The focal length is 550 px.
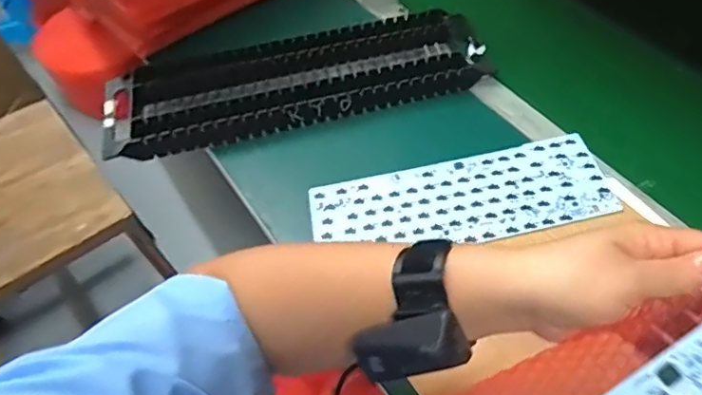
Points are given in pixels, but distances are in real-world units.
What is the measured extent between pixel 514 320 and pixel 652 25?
63.9 cm

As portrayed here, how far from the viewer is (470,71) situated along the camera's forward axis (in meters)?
0.667

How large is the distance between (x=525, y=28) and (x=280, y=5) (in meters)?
0.387

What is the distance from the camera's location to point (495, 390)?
35.6 centimetres

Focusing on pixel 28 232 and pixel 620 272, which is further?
pixel 28 232

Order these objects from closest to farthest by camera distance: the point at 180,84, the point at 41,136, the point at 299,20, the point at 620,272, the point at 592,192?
the point at 620,272 < the point at 592,192 < the point at 180,84 < the point at 299,20 < the point at 41,136

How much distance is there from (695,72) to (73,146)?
1213mm

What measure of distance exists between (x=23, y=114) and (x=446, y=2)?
94.5 cm

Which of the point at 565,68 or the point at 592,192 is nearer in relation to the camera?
the point at 592,192

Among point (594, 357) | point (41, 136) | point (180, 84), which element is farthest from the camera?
point (41, 136)

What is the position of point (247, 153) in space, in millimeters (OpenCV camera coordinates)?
(-114, -51, 679)

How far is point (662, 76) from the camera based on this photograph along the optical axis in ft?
2.440

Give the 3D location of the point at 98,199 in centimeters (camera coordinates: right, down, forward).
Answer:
(-42.9, 0.7, 106.6)

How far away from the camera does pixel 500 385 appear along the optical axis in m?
0.353

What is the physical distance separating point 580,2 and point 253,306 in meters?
0.638

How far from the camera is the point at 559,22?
29.05 inches

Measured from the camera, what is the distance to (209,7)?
82.2cm

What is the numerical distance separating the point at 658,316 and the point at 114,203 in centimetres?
95.4

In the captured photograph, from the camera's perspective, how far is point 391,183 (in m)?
0.597

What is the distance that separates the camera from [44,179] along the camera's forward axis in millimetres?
1119

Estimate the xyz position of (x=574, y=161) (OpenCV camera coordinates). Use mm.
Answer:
(247, -40, 569)

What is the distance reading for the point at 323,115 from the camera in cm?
67.4

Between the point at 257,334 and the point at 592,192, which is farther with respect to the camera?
the point at 592,192
